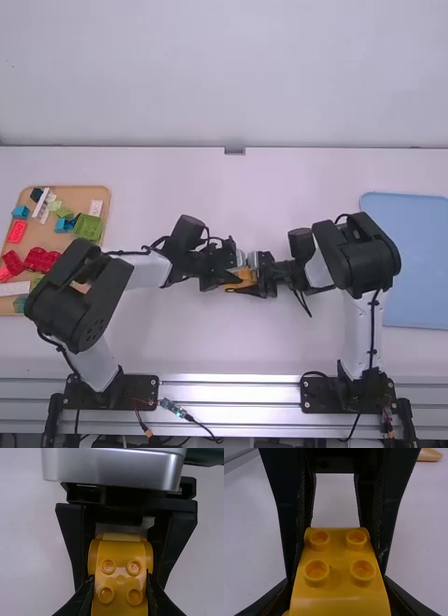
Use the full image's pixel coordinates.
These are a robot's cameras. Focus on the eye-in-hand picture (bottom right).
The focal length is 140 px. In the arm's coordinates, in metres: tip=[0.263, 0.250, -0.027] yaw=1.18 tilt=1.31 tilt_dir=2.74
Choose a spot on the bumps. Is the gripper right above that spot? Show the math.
Bumps: at (316, 570)
Spot straight below the gripper: (337, 583)
Gap right in the picture ≈ -0.010 m
Gap up in the picture ≈ -0.016 m, ignoring height (the point only appears above the landing spot because of the viewpoint)
Picture right, in the arm's axes = (cos(yaw), sin(yaw)) = (cos(1.18), sin(1.18)) = (0.381, 0.925)
Picture up, in the arm's axes = (-sin(yaw), cos(yaw)) = (-0.925, 0.381)
Move = gap right × picture right + gap up × picture up = -0.010 × (0.381, 0.925) + (-0.016) × (-0.925, 0.381) = (0.011, -0.015) m
Target = tip + move = (0.263, 0.250) + (0.011, -0.015) = (0.274, 0.235) m
Distance to move = √(0.011² + (-0.015)²) = 0.019 m
Lined up (within 0.02 m)? 0.019 < 0.02, so yes
